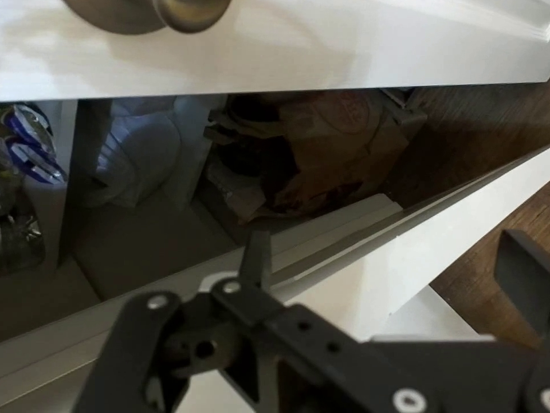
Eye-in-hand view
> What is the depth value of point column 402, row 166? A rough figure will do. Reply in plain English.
About 1137 mm.
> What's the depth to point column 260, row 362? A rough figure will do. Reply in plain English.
97 mm or so.
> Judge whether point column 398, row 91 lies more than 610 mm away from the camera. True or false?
True
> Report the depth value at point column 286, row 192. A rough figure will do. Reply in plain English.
About 791 mm.
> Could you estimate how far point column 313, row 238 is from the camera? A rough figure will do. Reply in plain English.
I'd estimate 962 mm.
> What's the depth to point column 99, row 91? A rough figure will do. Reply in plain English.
It's about 197 mm away.
